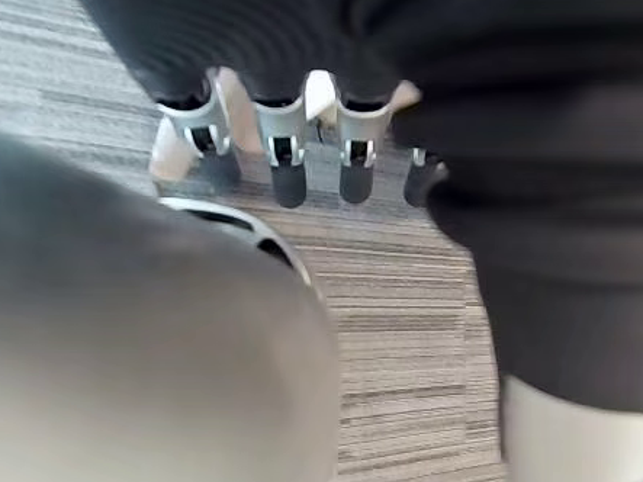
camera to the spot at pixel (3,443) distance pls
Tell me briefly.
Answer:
9.5 cm.
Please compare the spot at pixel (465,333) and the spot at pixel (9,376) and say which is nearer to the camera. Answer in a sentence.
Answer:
The spot at pixel (9,376) is the nearer one.
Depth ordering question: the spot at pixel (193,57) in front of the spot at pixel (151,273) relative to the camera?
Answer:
Yep.
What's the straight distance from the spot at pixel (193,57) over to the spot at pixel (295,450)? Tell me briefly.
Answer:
Roughly 11.8 cm.
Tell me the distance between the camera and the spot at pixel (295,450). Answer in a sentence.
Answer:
It's about 14.2 cm away.
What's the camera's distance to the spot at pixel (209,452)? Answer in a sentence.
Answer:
I'd estimate 11.9 cm.
